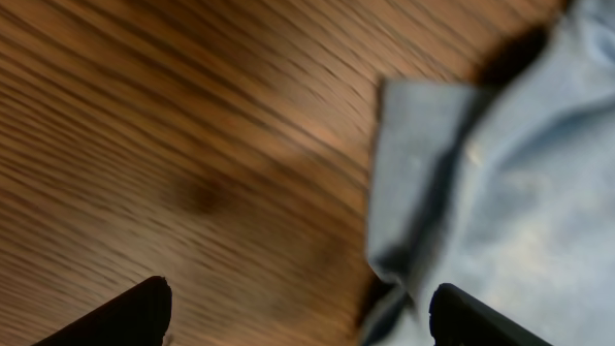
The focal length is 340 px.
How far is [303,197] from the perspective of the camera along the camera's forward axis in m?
0.125

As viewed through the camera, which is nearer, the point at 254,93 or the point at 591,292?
the point at 254,93

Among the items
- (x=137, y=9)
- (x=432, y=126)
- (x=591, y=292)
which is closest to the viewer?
(x=137, y=9)

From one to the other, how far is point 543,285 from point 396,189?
0.296 feet

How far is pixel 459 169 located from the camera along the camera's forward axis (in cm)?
12.4

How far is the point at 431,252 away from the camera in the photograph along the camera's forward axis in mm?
129

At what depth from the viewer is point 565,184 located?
0.421 ft

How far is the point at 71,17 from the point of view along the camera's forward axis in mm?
99

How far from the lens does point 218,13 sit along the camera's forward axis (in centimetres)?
10.4

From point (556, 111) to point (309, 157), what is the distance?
0.088m

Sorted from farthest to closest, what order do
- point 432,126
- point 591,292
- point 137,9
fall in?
point 591,292 > point 432,126 > point 137,9

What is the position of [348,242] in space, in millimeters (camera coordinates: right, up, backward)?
(16, -28, -133)

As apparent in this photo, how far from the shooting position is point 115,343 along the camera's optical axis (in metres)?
0.068

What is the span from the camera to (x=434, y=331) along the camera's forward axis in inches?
3.71

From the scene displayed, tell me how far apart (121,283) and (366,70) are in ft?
0.391

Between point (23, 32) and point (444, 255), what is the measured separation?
15.8 centimetres

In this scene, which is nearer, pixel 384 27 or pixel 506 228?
pixel 384 27

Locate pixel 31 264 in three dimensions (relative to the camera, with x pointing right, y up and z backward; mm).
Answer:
(-100, -33, -118)

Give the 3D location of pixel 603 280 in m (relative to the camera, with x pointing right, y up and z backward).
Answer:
(0.141, -0.051, -0.159)

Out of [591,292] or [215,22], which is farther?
[591,292]

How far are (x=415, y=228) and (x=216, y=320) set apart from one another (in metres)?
0.089

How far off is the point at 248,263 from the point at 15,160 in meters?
0.085

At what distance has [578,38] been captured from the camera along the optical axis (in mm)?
111
